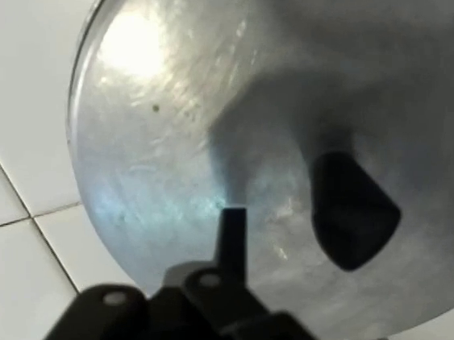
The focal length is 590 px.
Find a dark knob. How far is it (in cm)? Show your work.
Location: (356, 215)
Opposite edges: (310, 175), (380, 249)
Span in pixels = √((380 − 310)² + (249 − 175)²) = 102 px
Actual span ≈ 2.8 cm
Depth = focal length × actual span ÷ span in pixels = 590 × 2.8 ÷ 102 = 16.2 cm
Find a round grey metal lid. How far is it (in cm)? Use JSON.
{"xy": [341, 12], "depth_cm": 15.2}
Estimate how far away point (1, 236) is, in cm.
27.6
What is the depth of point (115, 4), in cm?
15.4
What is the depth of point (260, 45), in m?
0.156
